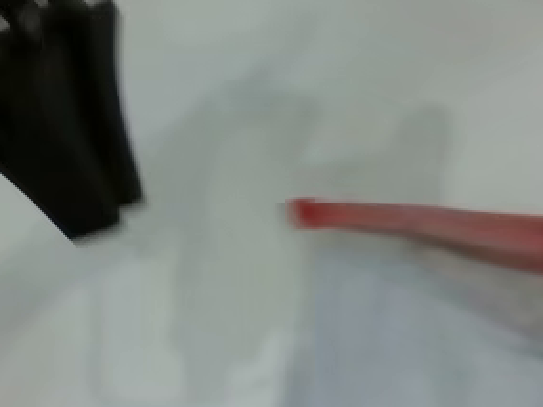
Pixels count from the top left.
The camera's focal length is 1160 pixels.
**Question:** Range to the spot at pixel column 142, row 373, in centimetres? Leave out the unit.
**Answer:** 46.8

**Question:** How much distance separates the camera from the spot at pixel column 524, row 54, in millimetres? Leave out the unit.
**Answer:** 484

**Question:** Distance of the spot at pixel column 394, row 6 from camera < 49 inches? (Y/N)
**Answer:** Y

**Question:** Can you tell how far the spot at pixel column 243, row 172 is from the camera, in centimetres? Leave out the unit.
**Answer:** 52.0

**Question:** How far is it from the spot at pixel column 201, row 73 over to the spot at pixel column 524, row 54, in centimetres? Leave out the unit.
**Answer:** 17.0

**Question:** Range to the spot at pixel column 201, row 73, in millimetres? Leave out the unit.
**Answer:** 584

